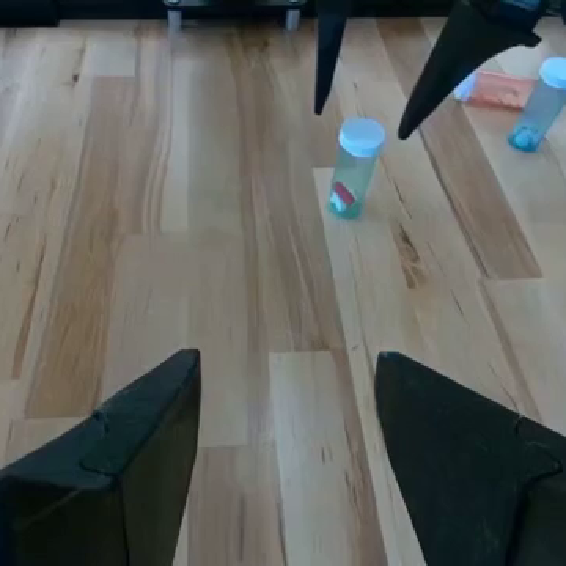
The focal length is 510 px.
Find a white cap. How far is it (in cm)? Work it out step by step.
Location: (362, 132)
Opposite edges: (338, 137), (384, 137)
Span in the image = 384 - 338 = 46 px
Real span ≈ 2.6 cm
Distance = focal length × real span / span in the image = 510 × 2.6 / 46 = 28.8 cm
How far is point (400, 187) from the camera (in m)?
0.35
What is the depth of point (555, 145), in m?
0.39
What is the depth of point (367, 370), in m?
0.28
